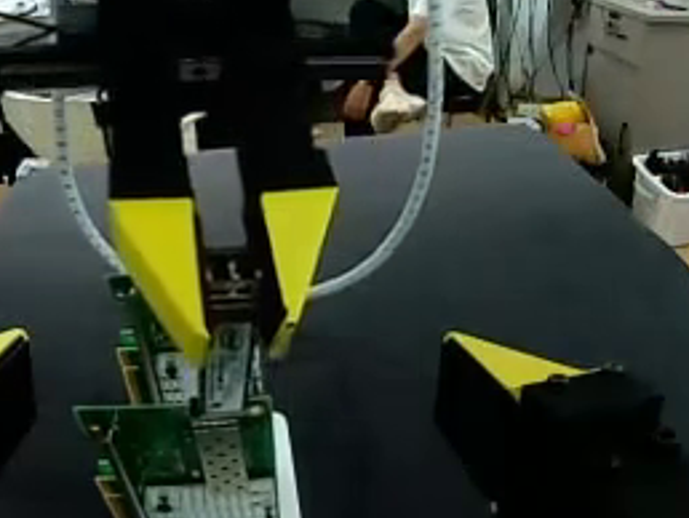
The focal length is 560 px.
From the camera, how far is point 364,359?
1.304 feet

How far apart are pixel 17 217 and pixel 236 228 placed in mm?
252

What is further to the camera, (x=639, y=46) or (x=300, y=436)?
(x=639, y=46)

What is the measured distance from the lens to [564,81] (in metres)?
2.140

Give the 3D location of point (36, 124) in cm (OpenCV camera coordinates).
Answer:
(-80.2, -33.2, 127.9)

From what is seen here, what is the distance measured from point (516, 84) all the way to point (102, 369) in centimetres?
254.6

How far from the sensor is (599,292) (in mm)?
449

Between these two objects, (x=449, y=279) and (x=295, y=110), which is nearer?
(x=295, y=110)

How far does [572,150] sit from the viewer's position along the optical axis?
170.1 cm

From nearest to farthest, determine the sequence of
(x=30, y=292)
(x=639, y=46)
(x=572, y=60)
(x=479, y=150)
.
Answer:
1. (x=30, y=292)
2. (x=479, y=150)
3. (x=639, y=46)
4. (x=572, y=60)

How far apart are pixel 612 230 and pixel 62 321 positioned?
51.1 centimetres

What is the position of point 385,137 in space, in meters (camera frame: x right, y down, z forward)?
(0.054, -0.152, 0.706)

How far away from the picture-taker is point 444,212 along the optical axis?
1.833 feet

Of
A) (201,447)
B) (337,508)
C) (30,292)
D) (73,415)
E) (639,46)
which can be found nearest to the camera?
(201,447)

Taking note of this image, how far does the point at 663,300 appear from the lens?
43.4 cm

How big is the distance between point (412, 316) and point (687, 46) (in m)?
1.845

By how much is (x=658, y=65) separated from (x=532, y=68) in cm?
77.8

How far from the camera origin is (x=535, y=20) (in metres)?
2.250

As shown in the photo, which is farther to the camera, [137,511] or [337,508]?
[337,508]

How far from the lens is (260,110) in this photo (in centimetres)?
19.0

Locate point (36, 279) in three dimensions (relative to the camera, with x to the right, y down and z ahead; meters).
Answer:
(-0.274, 0.028, 0.456)

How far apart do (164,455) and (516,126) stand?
67.2 cm

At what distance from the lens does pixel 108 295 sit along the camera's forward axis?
17.65 inches
